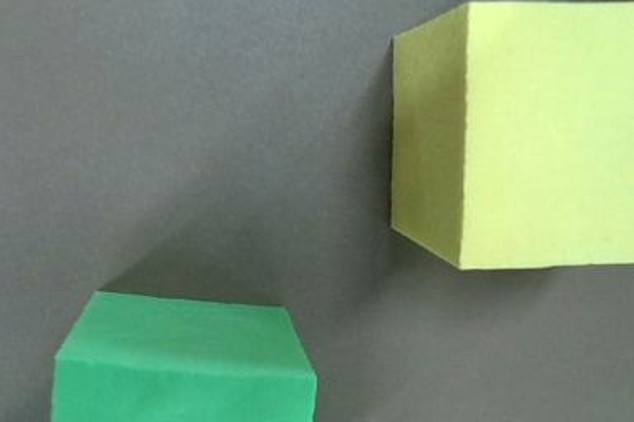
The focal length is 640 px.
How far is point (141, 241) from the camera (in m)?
0.204
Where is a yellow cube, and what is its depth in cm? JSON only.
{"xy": [565, 130], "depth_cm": 14.3}
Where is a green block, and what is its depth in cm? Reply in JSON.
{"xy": [185, 399], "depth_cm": 15.0}
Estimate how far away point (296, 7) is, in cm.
19.6
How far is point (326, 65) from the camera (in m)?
0.198
